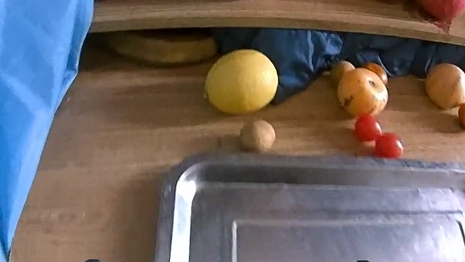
Prompt: Width across the lemon located at (242,82), please. Reply in plain English.
Response: Edge to edge, the lemon located at (242,82) spans 6.1 centimetres.

Prompt: what is distance of the lemon located at (242,82) to the camera
Reply in plain English.
Response: The depth of the lemon located at (242,82) is 30.5 centimetres.

